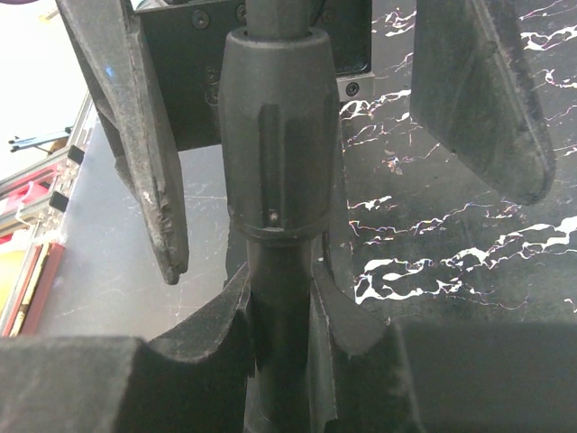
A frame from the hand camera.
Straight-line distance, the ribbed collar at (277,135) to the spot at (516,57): 6.7 cm.
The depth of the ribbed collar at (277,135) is 8.8 cm.
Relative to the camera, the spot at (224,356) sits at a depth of 7.7 cm.
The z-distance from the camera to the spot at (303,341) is 12.1 cm.
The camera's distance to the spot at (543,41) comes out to 37.3 cm.
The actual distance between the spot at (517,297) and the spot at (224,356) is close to 27.9 cm.
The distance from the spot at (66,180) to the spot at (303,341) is 77.0 cm.
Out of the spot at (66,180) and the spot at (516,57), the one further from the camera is the spot at (66,180).
